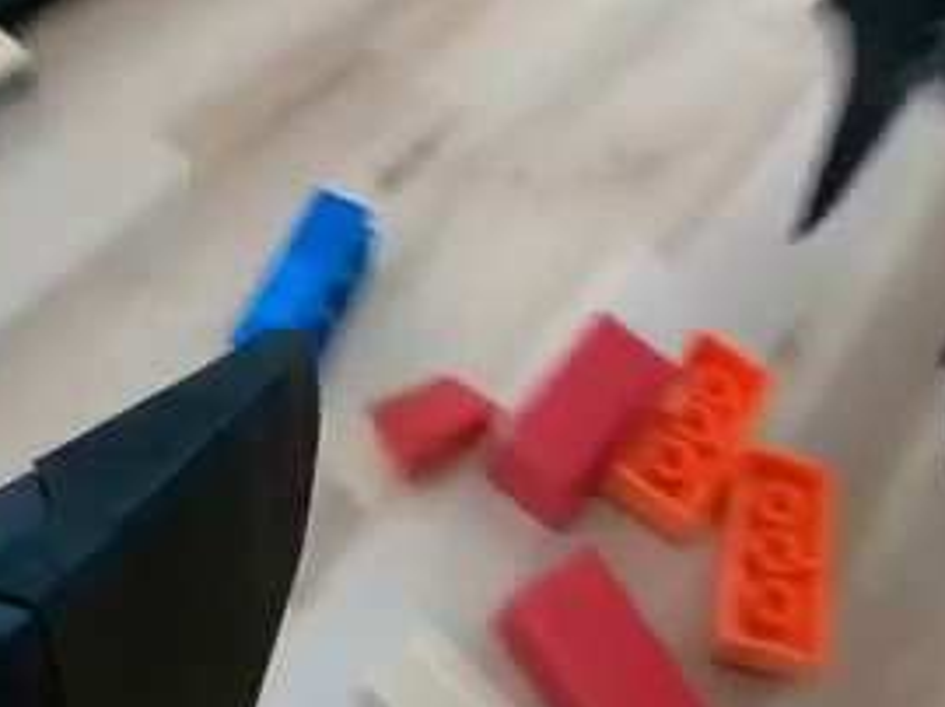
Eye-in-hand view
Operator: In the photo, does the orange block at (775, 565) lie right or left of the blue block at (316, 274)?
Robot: right
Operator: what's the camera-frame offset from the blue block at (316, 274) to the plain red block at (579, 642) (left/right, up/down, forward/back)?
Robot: right by 8.1 cm / down by 9.9 cm / back by 4.6 cm
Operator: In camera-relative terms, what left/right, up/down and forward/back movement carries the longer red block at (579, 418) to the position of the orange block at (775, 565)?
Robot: right by 6.0 cm / down by 4.5 cm / back by 0.6 cm
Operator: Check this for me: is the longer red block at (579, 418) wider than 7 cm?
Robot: no
